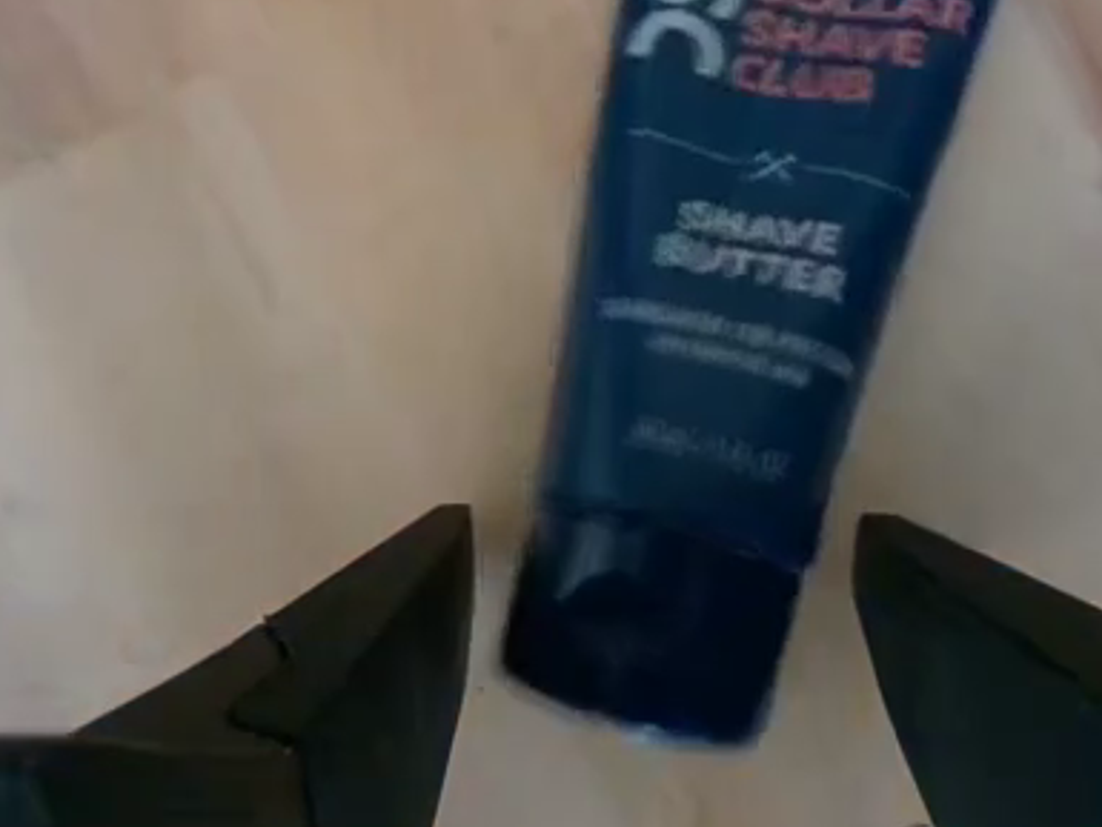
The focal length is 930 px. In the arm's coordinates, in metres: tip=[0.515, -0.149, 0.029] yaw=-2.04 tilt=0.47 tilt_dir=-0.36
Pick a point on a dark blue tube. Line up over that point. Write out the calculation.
Dark blue tube: at (765, 293)
Where the gripper would land: (668, 548)
Gap right in the image ≈ 0.008 m
Gap up in the image ≈ 0.026 m
Image right, in the arm's axes = (cos(yaw), sin(yaw)) = (cos(-2.04), sin(-2.04)) = (-0.452, -0.892)
Image up, in the arm's axes = (-sin(yaw), cos(yaw)) = (0.892, -0.452)
Move = gap right × image right + gap up × image up = 0.008 × (-0.452, -0.892) + 0.026 × (0.892, -0.452) = (0.020, -0.019) m
Target = tip + move = (0.515, -0.149) + (0.020, -0.019) = (0.535, -0.168) m
Length of the move = √(0.020² + (-0.019)²) = 0.028 m
Already lined up (within 0.02 m)? 0.028 ≥ 0.02, so no
